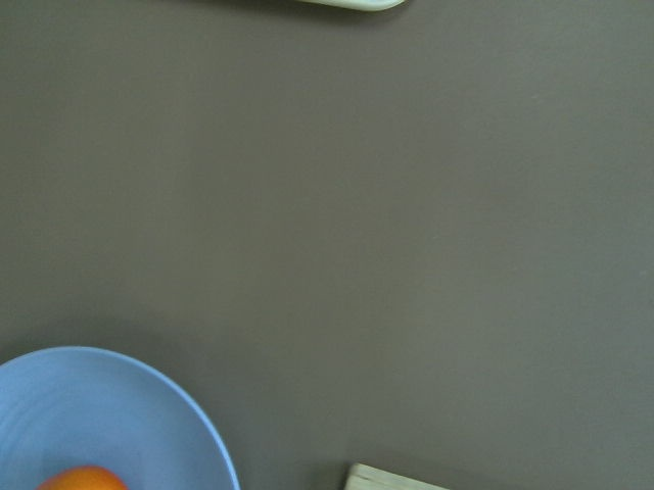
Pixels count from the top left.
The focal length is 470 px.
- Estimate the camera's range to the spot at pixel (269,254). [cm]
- 32.0 cm
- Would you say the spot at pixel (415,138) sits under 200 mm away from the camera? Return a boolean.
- false
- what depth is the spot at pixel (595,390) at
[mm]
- 291 mm
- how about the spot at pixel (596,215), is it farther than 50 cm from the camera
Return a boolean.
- false
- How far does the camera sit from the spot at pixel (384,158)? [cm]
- 31.2 cm
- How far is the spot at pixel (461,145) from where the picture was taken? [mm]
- 306 mm
